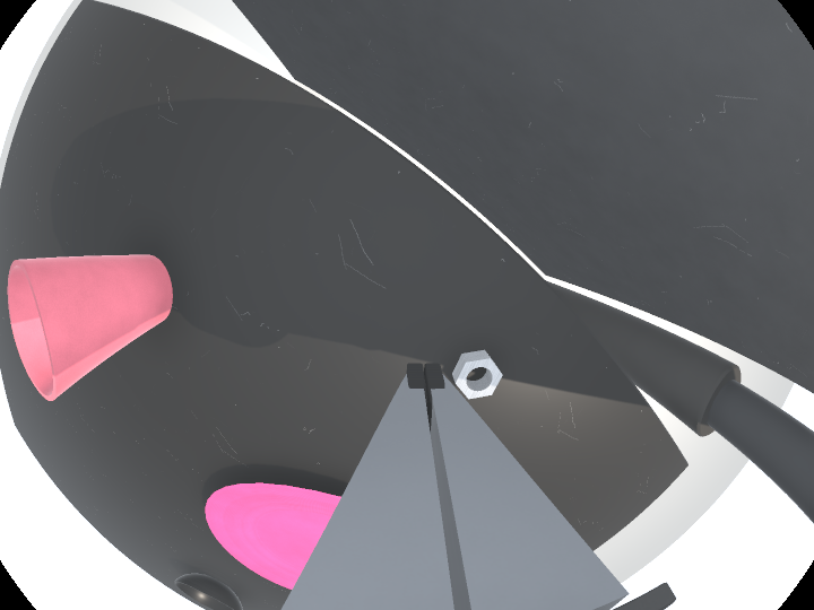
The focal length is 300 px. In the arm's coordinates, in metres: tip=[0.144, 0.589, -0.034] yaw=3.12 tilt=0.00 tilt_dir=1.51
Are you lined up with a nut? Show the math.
Nut: at (479, 384)
Going straight down, the gripper lands at: (419, 348)
Offset right in the image ≈ 0.040 m
Offset up in the image ≈ -0.023 m
Image right, in the arm's axes = (cos(yaw), sin(yaw)) = (cos(3.12), sin(3.12)) = (-1.000, 0.022)
Image up, in the arm's axes = (-sin(yaw), cos(yaw)) = (-0.022, -1.000)
Move = offset right · image right + offset up · image up = 0.040 · (-1.000, 0.022) + (-0.023) · (-0.022, -1.000) = (-0.039, 0.024) m
New position = tip + move = (0.144, 0.589) + (-0.039, 0.024) = (0.105, 0.613) m
Length of the move = √((-0.039)² + 0.024²) = 0.046 m
Lined up (within 0.02 m)? 0.046 ≥ 0.02, so no
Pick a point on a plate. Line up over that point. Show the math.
Plate: at (270, 526)
Going straight down, the gripper lands at: (419, 348)
Offset right in the image ≈ -0.142 m
Offset up in the image ≈ -0.210 m
Image right, in the arm's axes = (cos(yaw), sin(yaw)) = (cos(3.12), sin(3.12)) = (-1.000, 0.022)
Image up, in the arm's axes = (-sin(yaw), cos(yaw)) = (-0.022, -1.000)
Move = offset right · image right + offset up · image up = -0.142 · (-1.000, 0.022) + (-0.210) · (-0.022, -1.000) = (0.147, 0.207) m
New position = tip + move = (0.144, 0.589) + (0.147, 0.207) = (0.291, 0.796) m
Length of the move = √(0.147² + 0.207²) = 0.254 m
Lined up to begin with (within 0.02 m)? 0.254 ≥ 0.02, so no
